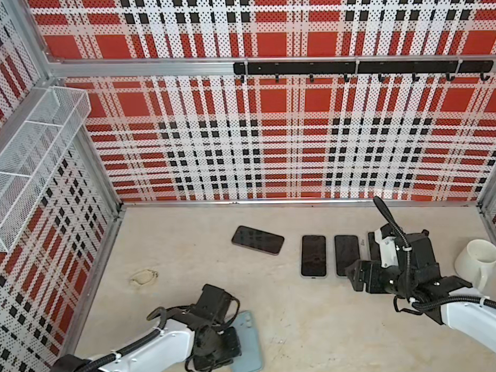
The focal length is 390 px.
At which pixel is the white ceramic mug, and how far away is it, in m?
(476, 263), 0.991 m
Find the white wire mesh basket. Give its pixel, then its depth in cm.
(8, 193), 72.8 cm
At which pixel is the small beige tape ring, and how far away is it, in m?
(145, 276), 1.056 m
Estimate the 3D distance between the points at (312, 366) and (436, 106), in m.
0.736
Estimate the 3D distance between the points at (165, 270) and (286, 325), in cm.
37.3
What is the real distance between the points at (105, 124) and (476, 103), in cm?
98.0
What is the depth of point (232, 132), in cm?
108.8
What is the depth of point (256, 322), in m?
0.967
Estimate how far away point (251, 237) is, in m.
1.110
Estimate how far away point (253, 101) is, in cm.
101.1
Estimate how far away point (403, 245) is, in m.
0.707
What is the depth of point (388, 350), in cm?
93.8
